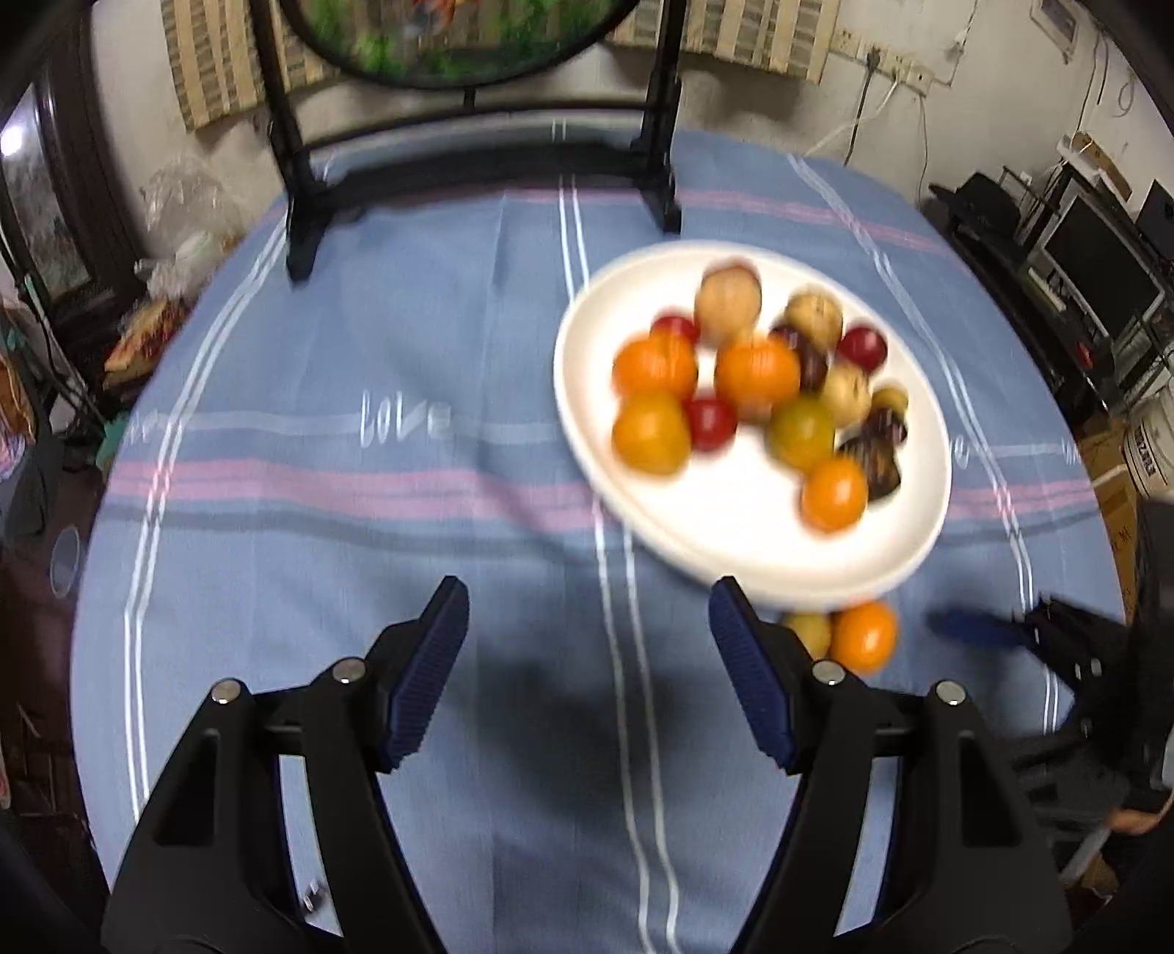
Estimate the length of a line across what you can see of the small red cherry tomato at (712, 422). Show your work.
True size: about 2.9 cm
Opposite edges: (707, 393), (718, 449)
Size in the image = sqrt((718 - 707)^2 + (449 - 393)^2) = 57 px
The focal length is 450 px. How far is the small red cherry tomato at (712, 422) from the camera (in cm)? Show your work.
Distance from the camera = focal length * true size / size in the image = 450 * 2.9 / 57 = 22.9 cm
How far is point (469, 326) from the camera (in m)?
0.282
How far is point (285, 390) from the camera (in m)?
0.252
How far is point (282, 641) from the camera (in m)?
0.177
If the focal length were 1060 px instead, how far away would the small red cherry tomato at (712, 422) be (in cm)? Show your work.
Distance from the camera = focal length * true size / size in the image = 1060 * 2.9 / 57 = 53.9 cm
